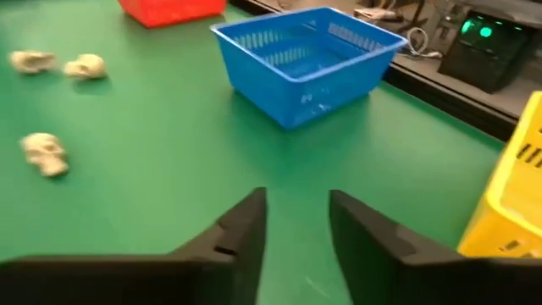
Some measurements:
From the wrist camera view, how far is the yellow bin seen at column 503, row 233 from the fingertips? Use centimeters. Looks like 10.0 cm.
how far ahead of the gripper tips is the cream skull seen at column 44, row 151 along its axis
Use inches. About 2.8 in along the axis.
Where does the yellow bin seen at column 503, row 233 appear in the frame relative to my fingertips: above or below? The yellow bin seen at column 503, row 233 appears below the fingertips in the frame.
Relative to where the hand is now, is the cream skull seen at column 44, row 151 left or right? Left.
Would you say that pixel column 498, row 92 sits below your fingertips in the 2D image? No.
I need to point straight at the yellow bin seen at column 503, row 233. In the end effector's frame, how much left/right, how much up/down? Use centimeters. Move the gripper 9.7 cm right and 2.4 cm down.
